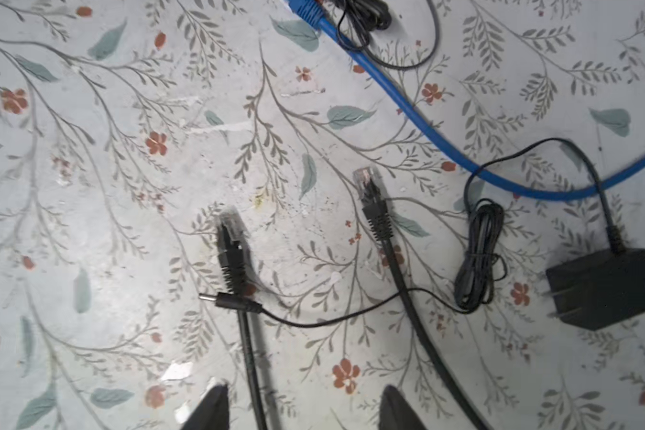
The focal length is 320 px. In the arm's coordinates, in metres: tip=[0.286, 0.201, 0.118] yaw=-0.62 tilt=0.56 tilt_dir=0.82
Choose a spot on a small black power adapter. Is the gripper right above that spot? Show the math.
Small black power adapter: pixel (604, 285)
Where the gripper would land: (287, 324)
Gap right in the picture ≈ 0.189 m
Gap up in the picture ≈ 0.023 m
Picture right, in the arm's axes = (cos(yaw), sin(yaw)) = (cos(-0.62), sin(-0.62)) = (0.814, -0.581)
Picture up, in the arm's axes = (-sin(yaw), cos(yaw)) = (0.581, 0.814)
Move = gap right × picture right + gap up × picture up = 0.189 × (0.814, -0.581) + 0.023 × (0.581, 0.814) = (0.167, -0.091) m
Goal = tip + move = (0.286, 0.201) + (0.167, -0.091) = (0.453, 0.110) m
Length of the move = √(0.167² + (-0.091)²) = 0.190 m
Lined up (within 0.02 m)? 0.190 ≥ 0.02, so no
